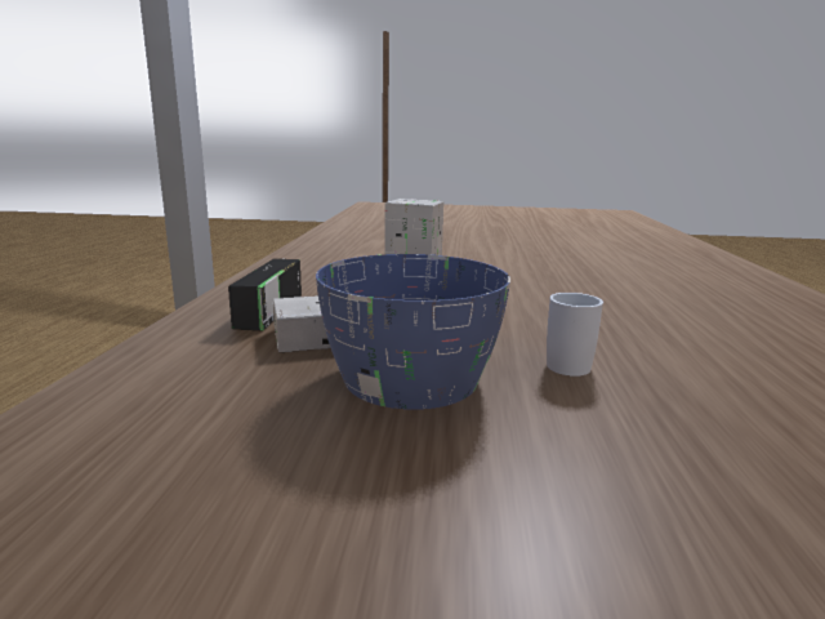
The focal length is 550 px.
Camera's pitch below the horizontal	18°
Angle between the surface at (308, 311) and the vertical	88°
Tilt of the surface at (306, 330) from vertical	0°
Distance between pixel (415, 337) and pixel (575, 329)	11.7 centimetres
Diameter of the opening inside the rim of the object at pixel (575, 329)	2.9 centimetres
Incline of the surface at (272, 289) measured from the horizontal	89°
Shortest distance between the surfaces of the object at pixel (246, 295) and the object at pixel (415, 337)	8.4 centimetres
